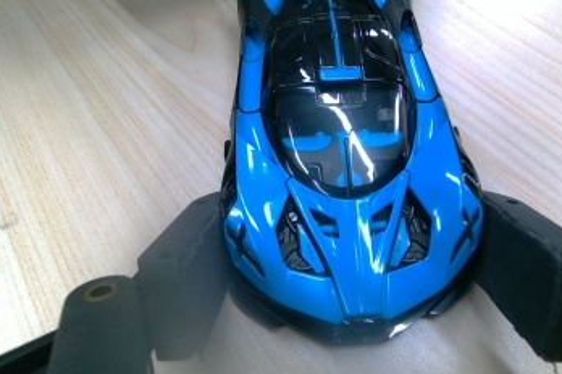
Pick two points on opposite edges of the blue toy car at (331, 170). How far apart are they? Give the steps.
Real size: about 5.8 cm
Edge pixels: (226, 170), (473, 170)
Size in pixels = 473 - 226 = 247 px
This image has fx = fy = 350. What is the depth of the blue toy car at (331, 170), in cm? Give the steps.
Depth = focal length * real size / size in pixels = 350 * 5.8 / 247 = 8.2 cm
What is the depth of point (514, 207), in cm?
7.9
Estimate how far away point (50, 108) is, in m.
0.14
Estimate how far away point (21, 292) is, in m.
0.10
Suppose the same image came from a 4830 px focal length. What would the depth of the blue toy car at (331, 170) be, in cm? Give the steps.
Depth = focal length * real size / size in pixels = 4830 * 5.8 / 247 = 113.4 cm
